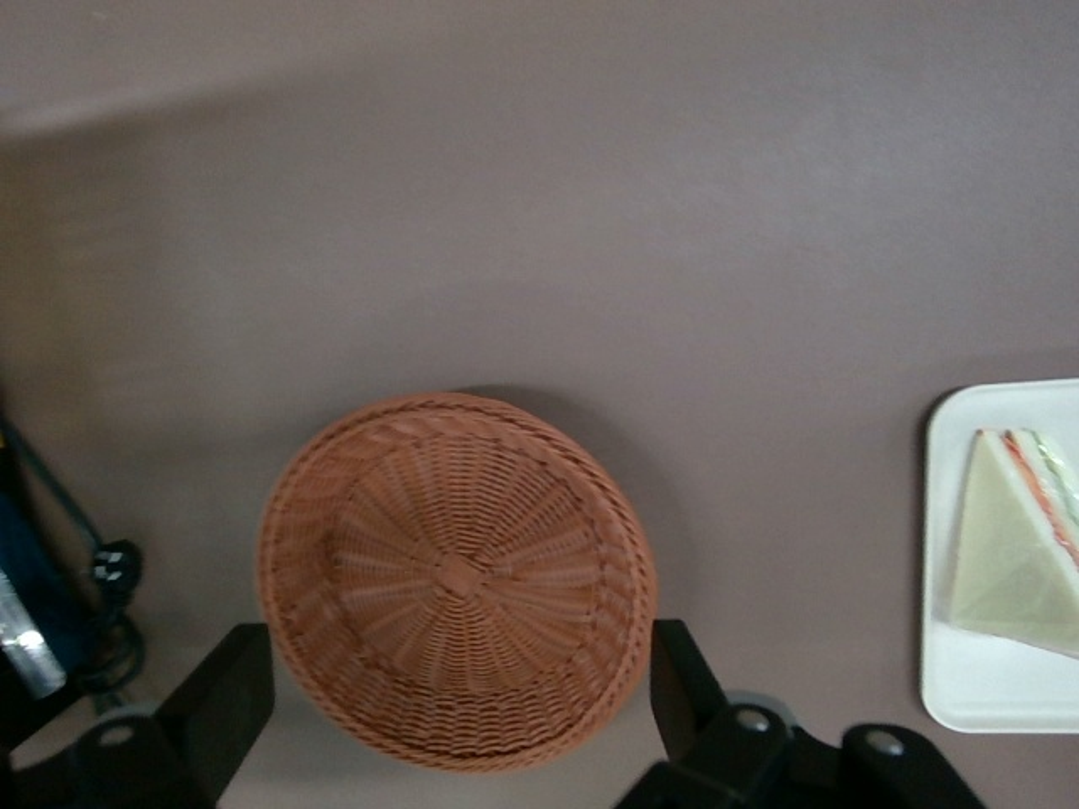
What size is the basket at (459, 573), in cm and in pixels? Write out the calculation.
True size ~ 28.8 cm
Edge pixels: (260, 582), (654, 582)
Apparent size = 654 - 260 = 394 px
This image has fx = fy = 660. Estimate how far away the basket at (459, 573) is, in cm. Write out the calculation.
Distance from the camera = focal length * true size / apparent size = 660 * 28.8 / 394 = 48.2 cm
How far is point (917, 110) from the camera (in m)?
0.417
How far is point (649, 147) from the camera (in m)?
0.441
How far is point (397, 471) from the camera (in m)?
0.497
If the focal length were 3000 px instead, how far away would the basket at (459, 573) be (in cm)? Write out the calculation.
Distance from the camera = focal length * true size / apparent size = 3000 * 28.8 / 394 = 219.3 cm
